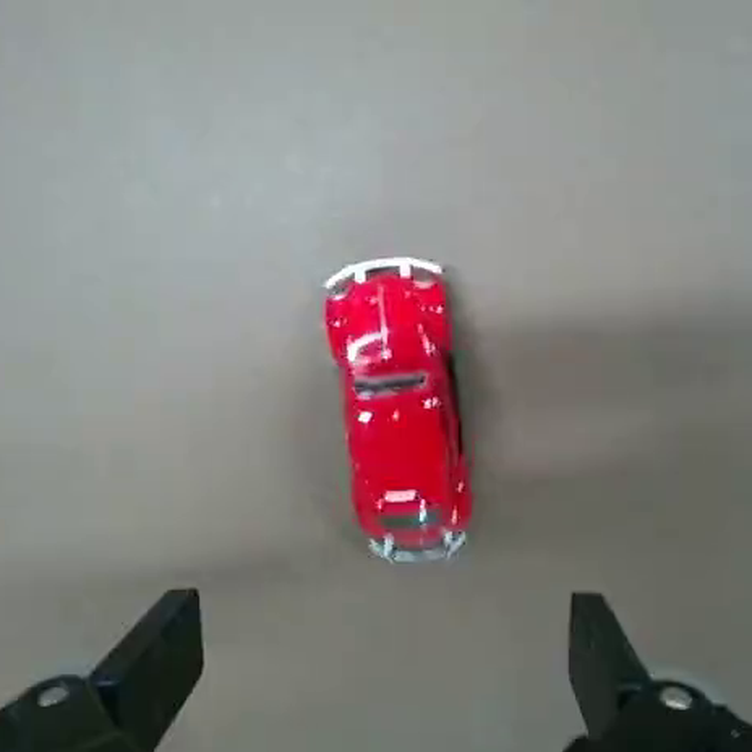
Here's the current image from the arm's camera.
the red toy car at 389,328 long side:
0.117 meters
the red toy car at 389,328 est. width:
0.039 meters
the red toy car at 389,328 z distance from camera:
0.210 meters
